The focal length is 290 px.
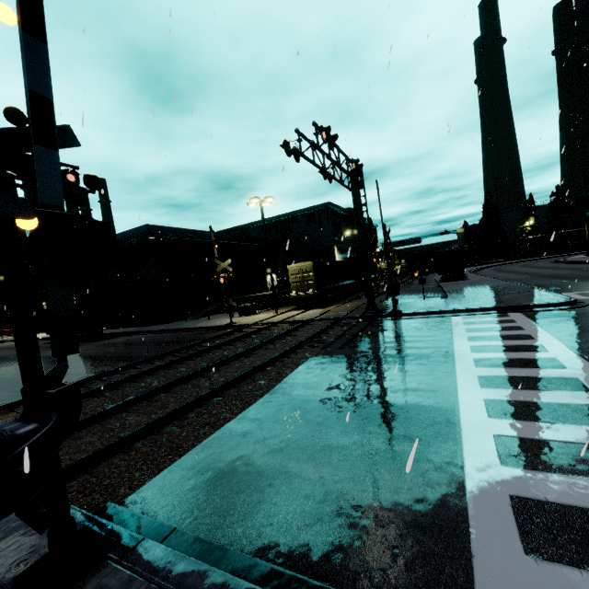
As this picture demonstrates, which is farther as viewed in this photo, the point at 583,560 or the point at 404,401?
the point at 404,401

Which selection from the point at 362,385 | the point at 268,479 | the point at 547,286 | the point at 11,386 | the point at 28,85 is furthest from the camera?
the point at 547,286

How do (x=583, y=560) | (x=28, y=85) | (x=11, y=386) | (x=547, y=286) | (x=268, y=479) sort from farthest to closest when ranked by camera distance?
(x=547, y=286)
(x=11, y=386)
(x=268, y=479)
(x=28, y=85)
(x=583, y=560)

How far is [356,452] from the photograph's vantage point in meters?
4.90

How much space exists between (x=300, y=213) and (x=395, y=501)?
55134mm

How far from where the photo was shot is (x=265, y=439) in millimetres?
5711

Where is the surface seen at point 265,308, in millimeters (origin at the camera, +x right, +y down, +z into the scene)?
(-3205, 1577, 32562)

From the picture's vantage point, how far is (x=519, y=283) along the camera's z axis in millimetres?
22297

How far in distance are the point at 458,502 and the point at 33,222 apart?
19.4ft

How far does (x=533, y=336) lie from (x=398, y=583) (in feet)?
32.8

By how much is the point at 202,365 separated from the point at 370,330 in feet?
26.1

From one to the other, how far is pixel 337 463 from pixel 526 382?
4.92 m

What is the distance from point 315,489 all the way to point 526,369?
20.7 feet

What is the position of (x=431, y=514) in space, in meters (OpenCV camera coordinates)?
(1.62, 2.61, 3.49)

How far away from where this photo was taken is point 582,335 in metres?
9.23

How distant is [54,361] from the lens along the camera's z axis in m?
18.7

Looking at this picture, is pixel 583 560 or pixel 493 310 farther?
pixel 493 310

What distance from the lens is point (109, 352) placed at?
19.3 meters

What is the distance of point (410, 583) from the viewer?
109 inches

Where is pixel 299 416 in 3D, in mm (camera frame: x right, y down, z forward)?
(111, 2678, 6469)

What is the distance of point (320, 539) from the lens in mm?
3367

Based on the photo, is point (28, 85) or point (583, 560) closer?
point (583, 560)

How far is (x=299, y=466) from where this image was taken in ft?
15.6
